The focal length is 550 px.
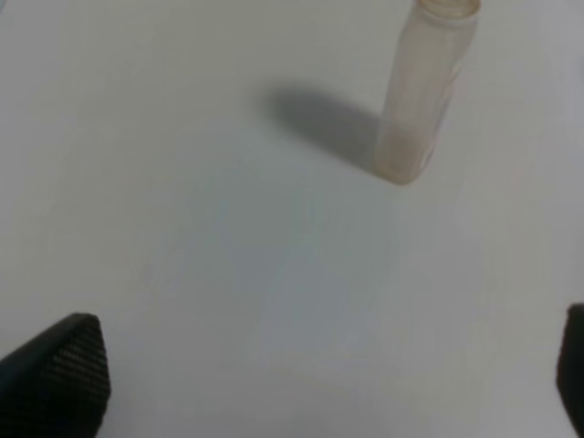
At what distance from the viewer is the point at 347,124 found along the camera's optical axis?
1.665ft

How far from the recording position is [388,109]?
1.395 feet

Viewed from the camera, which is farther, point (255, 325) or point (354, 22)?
point (354, 22)

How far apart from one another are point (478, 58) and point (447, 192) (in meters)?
0.197

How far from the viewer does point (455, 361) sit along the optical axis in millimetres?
378

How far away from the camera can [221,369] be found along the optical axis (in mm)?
362

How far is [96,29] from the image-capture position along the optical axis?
1.849 feet

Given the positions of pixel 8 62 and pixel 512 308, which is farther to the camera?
pixel 8 62

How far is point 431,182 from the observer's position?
473mm

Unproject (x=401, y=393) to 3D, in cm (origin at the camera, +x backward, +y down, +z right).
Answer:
(-36.1, 11.1, 6.8)

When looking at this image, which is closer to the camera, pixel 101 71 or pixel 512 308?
pixel 512 308

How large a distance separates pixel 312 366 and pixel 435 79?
21.1 cm

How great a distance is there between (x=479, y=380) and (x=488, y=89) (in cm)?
30.8

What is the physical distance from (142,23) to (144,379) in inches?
15.04

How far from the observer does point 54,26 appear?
0.560m

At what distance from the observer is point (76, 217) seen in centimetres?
42.5

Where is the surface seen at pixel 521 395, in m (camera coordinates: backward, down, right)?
(-0.366, 0.113, 0.147)

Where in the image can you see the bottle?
[422,101]
